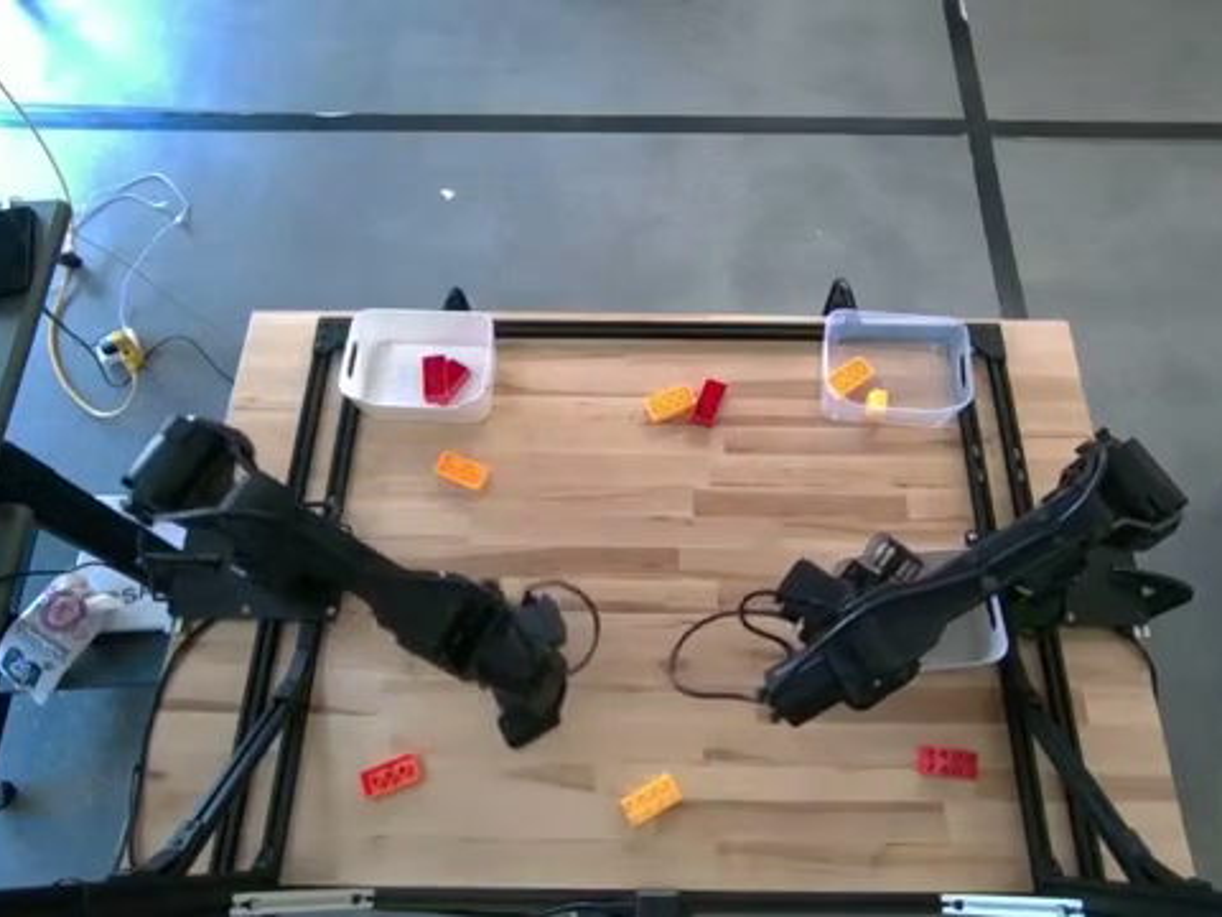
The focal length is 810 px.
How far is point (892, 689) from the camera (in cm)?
64.8
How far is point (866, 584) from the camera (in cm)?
82.7
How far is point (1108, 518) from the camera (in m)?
0.618
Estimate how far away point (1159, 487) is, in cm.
65.4
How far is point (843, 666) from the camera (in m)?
0.685
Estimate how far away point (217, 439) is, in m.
0.695
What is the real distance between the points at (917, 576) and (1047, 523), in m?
0.195
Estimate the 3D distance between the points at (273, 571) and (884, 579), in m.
0.649
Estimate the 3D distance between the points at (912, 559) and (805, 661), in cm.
17.3
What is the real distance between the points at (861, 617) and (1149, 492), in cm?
25.6
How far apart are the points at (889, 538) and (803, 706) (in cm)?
20.0
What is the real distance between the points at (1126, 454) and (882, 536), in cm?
22.9
